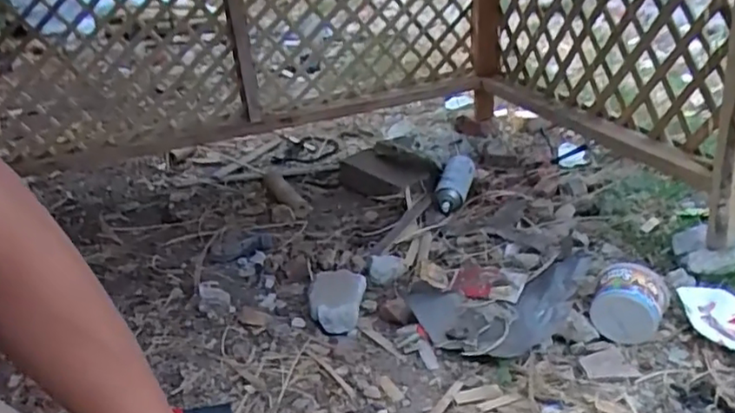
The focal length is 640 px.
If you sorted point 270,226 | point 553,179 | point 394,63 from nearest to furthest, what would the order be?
point 270,226 < point 553,179 < point 394,63

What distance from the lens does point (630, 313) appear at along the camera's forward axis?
36.04 inches

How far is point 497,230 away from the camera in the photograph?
1180mm

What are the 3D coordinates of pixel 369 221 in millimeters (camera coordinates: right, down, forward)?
(4, 30, 1252)

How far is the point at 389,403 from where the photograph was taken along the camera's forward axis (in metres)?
0.825

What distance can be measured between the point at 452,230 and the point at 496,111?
550 millimetres

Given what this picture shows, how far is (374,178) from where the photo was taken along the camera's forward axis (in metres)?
1.332

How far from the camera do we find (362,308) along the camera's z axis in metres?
1.020

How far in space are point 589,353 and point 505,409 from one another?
0.182 meters

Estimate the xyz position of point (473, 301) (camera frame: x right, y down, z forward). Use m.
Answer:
(0.170, 0.153, 1.023)

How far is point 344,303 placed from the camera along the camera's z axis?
0.948 meters

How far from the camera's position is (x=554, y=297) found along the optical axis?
0.980 m

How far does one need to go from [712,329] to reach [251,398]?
647mm

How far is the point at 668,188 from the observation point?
4.279 ft

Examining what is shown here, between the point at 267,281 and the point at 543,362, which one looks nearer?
the point at 543,362

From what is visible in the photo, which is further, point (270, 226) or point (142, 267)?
point (270, 226)

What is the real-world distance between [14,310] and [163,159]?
1125 millimetres

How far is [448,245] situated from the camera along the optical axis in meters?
1.162

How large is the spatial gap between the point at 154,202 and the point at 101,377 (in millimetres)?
987

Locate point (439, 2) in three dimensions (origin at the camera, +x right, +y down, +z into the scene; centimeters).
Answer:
(19.0, -54.3, 168.8)

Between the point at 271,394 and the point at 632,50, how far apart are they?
2.869ft

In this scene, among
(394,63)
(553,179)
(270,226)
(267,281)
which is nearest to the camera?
(267,281)

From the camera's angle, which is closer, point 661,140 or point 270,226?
point 661,140
